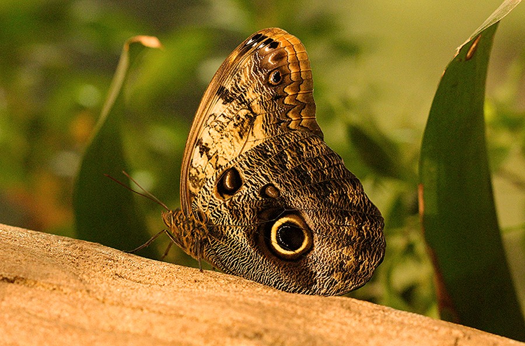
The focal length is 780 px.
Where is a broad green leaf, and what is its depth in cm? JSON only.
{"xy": [108, 158], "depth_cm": 30.2}
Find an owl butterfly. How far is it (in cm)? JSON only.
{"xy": [272, 179], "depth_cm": 26.7}
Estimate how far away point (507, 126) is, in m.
0.371
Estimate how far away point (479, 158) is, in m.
0.265
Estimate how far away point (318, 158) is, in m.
0.263
